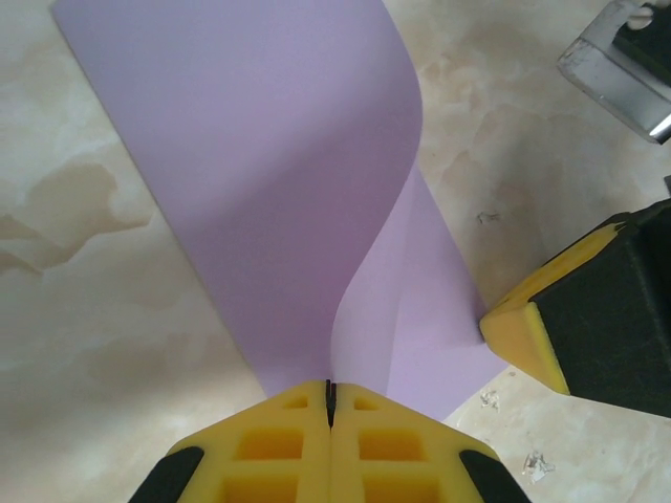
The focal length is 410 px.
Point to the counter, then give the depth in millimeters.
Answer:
[94, 314], 131 millimeters

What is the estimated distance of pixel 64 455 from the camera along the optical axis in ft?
0.41

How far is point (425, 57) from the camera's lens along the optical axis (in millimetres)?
177

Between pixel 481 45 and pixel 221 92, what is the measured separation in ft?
0.40

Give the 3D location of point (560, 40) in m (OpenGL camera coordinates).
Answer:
(0.116, 0.108, -0.204)

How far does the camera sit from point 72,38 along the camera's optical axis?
13.3cm

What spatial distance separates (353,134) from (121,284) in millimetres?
102

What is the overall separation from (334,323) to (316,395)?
0.07 m

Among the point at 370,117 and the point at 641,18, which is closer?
the point at 641,18

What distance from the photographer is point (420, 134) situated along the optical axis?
0.17 meters

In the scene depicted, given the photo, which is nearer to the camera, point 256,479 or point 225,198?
point 256,479

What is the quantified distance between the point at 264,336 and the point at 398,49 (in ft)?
0.43

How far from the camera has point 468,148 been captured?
7.17 inches

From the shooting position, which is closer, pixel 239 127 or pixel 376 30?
pixel 239 127

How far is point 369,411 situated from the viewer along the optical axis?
7.7 centimetres

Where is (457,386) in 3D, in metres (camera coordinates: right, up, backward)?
(0.054, -0.055, -0.173)

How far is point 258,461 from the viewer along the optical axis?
0.06m

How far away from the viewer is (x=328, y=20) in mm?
164
